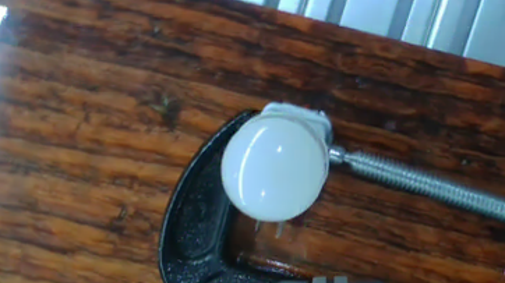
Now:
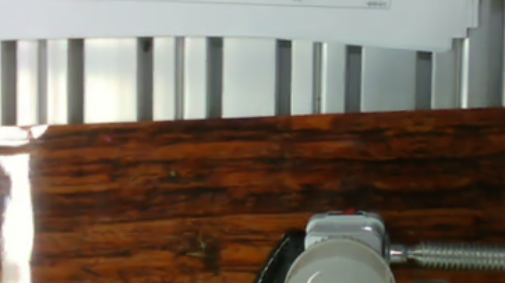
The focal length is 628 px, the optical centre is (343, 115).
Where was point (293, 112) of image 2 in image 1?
[280, 7]
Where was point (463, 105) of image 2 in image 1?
[429, 44]
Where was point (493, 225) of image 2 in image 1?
[423, 155]
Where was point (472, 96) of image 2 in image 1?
[439, 39]
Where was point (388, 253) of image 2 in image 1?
[329, 151]
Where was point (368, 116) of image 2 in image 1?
[345, 30]
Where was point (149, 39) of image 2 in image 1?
out of view
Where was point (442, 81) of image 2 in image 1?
[418, 18]
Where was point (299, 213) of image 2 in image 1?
[259, 98]
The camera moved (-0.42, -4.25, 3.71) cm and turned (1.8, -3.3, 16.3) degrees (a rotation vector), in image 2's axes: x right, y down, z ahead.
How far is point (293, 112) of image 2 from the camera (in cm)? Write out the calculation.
Match in image 1: (280, 7)
Lens distortion: small
Corrected for the turn = (280, 7) rotated by (-1.8, 3.3, -16.3) degrees = (291, 44)
Shift in y = 44 - 112 = -68 px
Pixels from centre = 44 - 115 = -71 px
Depth = (focal length · move down - pixels from centre · move ahead) / shift = (628 · (-4.25) - (-71) · 3.71) / (-68) = (-2669 - (-263.41)) / (-68) = -2405.59 / (-68) = 35.4 cm
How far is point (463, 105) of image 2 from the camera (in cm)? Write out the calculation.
Match in image 1: (429, 44)
Lens distortion: small
Corrected for the turn = (429, 44) rotated by (-1.8, 3.3, -16.3) degrees = (444, 37)
Shift in y = 37 - 105 = -68 px
Pixels from centre = 37 - 115 = -78 px
Depth = (focal length · move down - pixels from centre · move ahead) / shift = (628 · (-4.25) - (-78) · 3.71) / (-68) = (-2669 - (-289.38)) / (-68) = -2379.62 / (-68) = 35.0 cm
